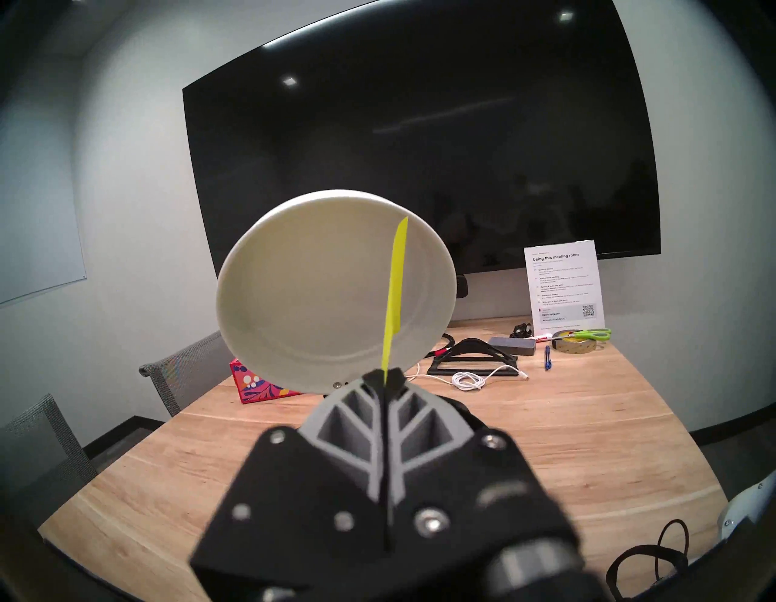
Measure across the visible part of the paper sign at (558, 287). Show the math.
True size ≈ 21.5 cm
Edge pixels: (529, 291), (600, 283)
Size in the image = √((600 − 529)² + (291 − 283)²) = 71 px
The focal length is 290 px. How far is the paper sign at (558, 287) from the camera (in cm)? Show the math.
Distance = focal length × true size / size in the image = 290 × 21.5 / 71 = 87.8 cm
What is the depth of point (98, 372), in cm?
188.0
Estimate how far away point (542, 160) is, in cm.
82.2
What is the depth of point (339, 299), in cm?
23.7
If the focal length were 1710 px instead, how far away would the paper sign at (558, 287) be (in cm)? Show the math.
Distance = focal length × true size / size in the image = 1710 × 21.5 / 71 = 517.8 cm
